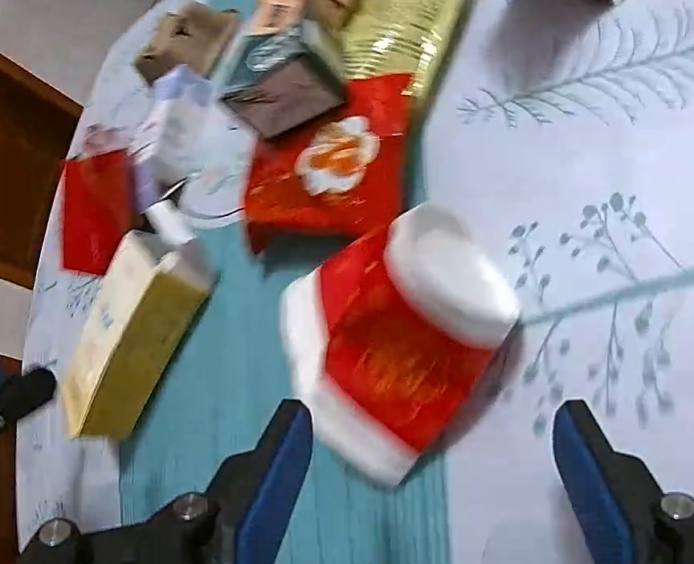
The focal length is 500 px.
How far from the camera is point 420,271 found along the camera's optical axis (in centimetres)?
14.2

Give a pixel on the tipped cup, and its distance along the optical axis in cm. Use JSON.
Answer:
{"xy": [407, 339], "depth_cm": 15.3}

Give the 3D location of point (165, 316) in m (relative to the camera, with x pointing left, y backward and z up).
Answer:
(0.101, -0.258, -0.018)

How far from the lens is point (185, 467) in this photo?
0.245 metres

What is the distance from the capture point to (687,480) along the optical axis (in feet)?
0.386

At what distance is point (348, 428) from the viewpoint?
0.170 meters

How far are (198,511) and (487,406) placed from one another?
0.383ft

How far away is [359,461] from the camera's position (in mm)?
170

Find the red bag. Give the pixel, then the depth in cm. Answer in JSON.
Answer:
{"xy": [333, 167], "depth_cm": 20.2}

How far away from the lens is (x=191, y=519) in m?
0.075

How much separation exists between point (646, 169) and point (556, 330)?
70 mm

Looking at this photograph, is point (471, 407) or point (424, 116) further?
point (424, 116)

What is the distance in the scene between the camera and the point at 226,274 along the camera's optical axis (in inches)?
10.51

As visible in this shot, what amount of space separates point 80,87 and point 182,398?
246.0cm

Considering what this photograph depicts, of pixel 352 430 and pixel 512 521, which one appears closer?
pixel 512 521

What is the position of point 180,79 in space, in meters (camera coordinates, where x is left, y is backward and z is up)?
(0.125, -0.320, 0.143)

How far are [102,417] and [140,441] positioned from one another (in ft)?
0.101

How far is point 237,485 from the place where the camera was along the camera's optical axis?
0.283 feet

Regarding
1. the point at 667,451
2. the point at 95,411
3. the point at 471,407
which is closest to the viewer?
the point at 667,451
